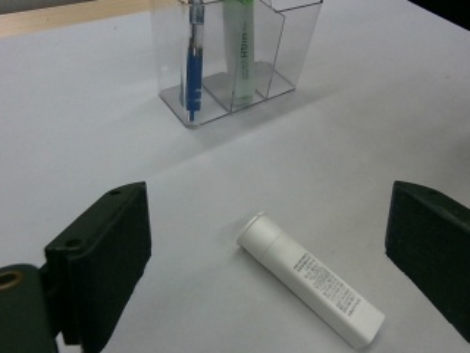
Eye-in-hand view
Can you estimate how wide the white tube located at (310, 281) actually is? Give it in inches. 0.9 in
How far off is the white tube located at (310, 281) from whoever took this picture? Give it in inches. 6.8 in
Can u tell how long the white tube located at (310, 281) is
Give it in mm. 88 mm
